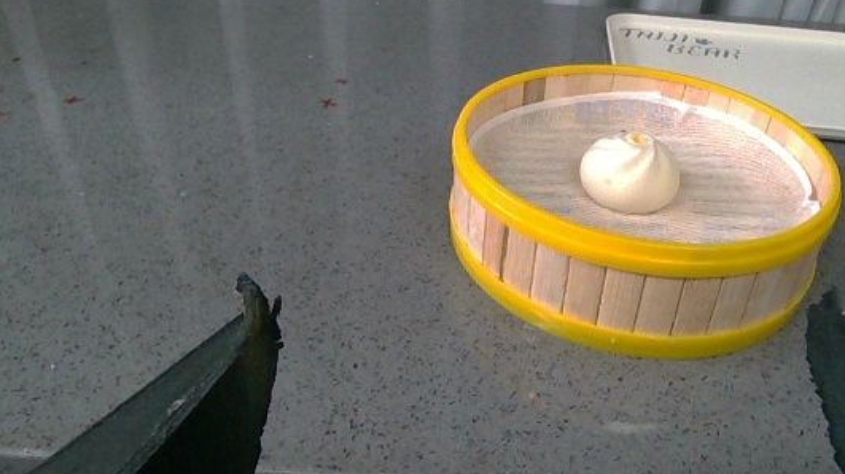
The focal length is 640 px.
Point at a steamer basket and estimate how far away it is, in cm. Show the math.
Pixel: (630, 295)
Endpoints: (453, 183), (821, 240)
Span in the image = sqrt((821 - 453)**2 + (240 - 183)**2) = 372 px
Physical span ~ 18.5 cm
Depth = focal length * physical span / span in the image = 640 * 18.5 / 372 = 31.8 cm
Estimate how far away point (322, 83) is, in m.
0.571
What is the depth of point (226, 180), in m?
0.426
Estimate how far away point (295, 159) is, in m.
0.453
